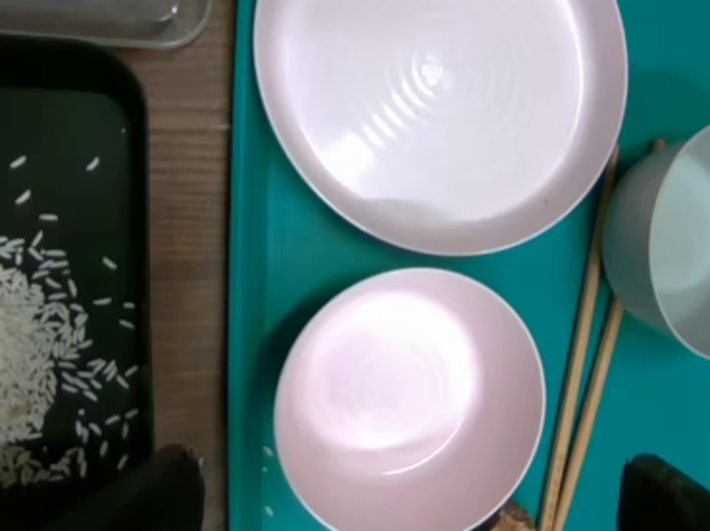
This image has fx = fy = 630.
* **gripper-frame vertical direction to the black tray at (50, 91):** Up
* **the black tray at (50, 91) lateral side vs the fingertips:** Left
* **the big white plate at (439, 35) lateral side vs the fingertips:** Right
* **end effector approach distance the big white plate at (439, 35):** 0.251 m
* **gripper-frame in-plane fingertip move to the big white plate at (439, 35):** 0.013 m to the right, then 0.035 m up
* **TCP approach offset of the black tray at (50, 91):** 0.192 m
